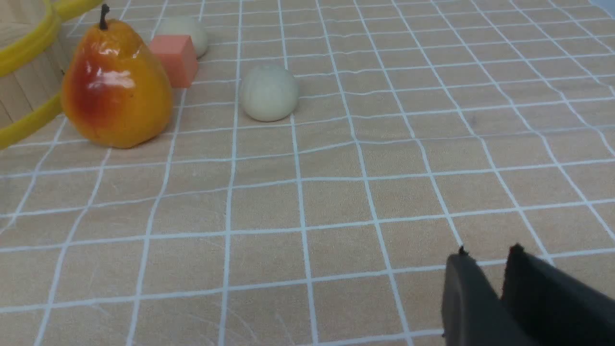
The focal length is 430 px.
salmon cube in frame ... yes
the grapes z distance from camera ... not in frame
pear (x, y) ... (x=115, y=86)
